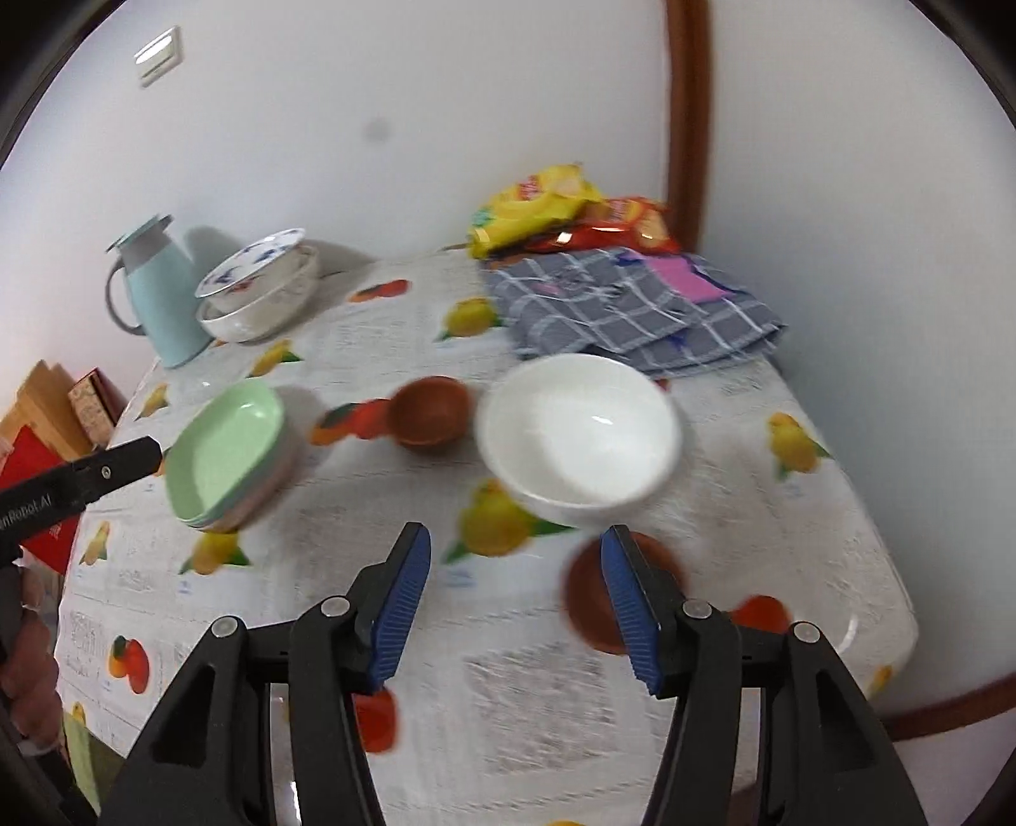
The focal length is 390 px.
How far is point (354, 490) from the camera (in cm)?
28.5
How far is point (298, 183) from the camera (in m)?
0.441
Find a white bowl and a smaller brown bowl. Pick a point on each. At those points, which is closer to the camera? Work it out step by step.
White bowl: pixel (580, 437), depth: about 28.2 cm
Smaller brown bowl: pixel (428, 411), depth: about 31.5 cm
Comparison: 28.2 < 31.5
Answer: white bowl
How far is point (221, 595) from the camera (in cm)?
22.3
